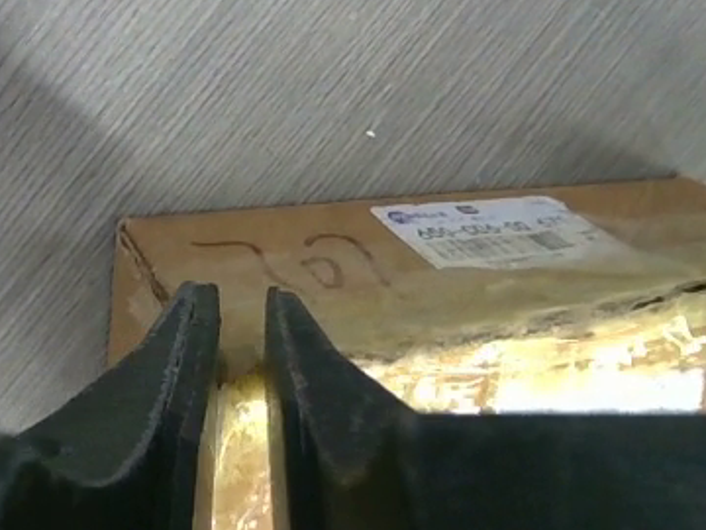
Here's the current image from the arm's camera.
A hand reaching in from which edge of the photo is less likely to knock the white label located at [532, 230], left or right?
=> left
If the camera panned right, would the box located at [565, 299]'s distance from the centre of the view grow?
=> no
